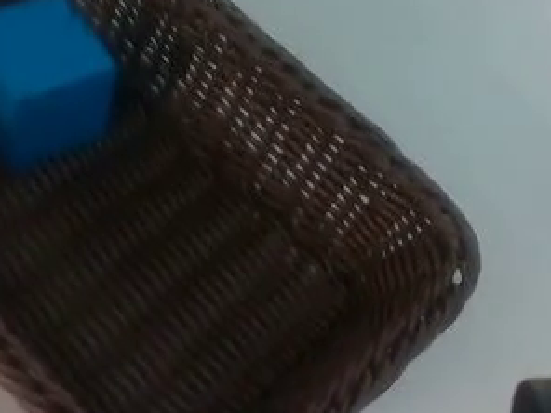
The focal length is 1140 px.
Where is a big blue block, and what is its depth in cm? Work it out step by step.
Position in the image: (34, 73)
Edge pixels: (4, 6), (69, 149)
Apparent size = √((69 - 4)² + (149 - 6)²) = 157 px
Actual size ≈ 6.9 cm
Distance from the camera = focal length · actual size / apparent size = 1140 · 6.9 / 157 = 50.1 cm
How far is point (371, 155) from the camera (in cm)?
48.8
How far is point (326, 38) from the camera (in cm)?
63.0
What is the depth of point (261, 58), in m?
0.51
